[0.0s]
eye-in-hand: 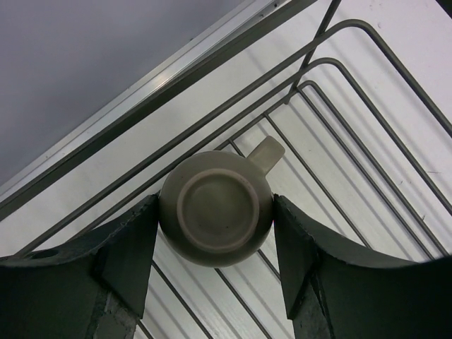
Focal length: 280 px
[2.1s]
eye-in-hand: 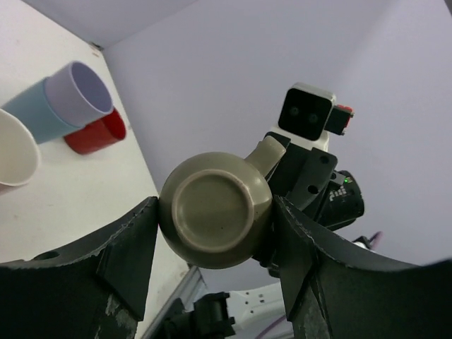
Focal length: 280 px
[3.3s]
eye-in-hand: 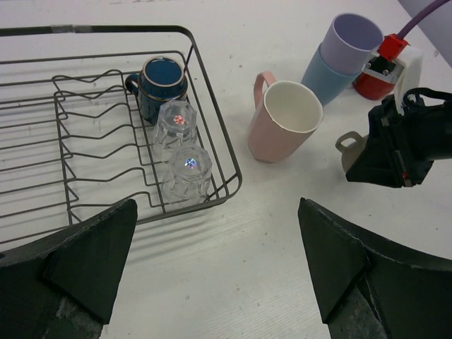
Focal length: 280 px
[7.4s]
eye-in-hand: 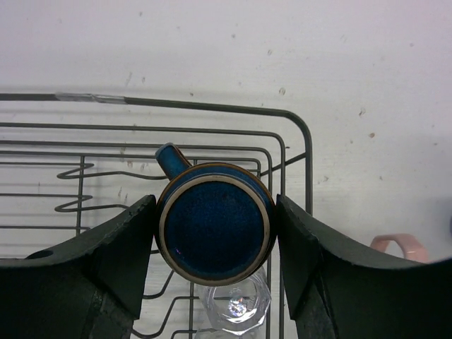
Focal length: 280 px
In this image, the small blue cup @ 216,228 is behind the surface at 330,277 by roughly 6cm.
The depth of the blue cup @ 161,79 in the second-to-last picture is 34cm.
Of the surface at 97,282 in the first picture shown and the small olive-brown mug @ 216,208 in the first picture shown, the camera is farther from the small olive-brown mug @ 216,208 in the first picture shown.
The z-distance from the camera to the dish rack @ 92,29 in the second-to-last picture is 33cm.
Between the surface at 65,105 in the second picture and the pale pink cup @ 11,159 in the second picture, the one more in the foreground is the pale pink cup @ 11,159 in the second picture.
